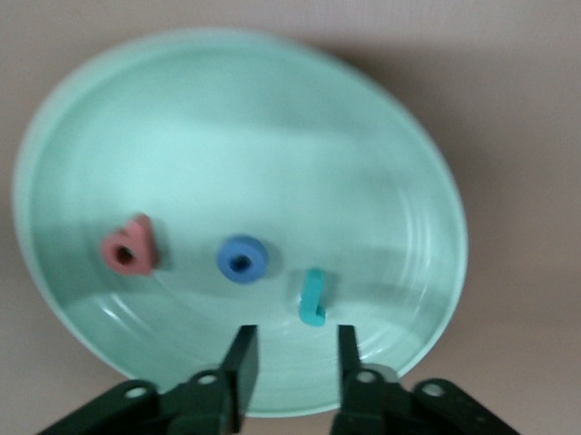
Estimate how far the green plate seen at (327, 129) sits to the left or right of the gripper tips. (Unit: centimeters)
right 1.3 centimeters
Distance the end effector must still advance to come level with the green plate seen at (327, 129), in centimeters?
0.9 centimeters
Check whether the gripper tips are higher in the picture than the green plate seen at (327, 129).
no
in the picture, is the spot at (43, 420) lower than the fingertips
yes
